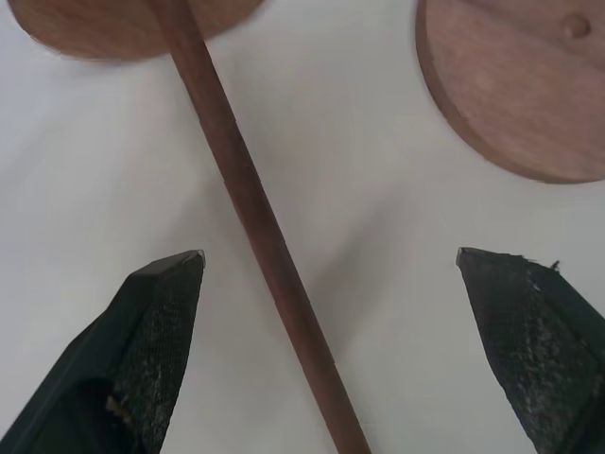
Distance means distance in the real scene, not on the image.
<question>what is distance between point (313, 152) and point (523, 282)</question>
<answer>approx 118 mm</answer>
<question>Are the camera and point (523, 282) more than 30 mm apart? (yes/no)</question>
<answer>Yes.</answer>
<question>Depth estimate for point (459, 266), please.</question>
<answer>Looks like 104 mm.</answer>
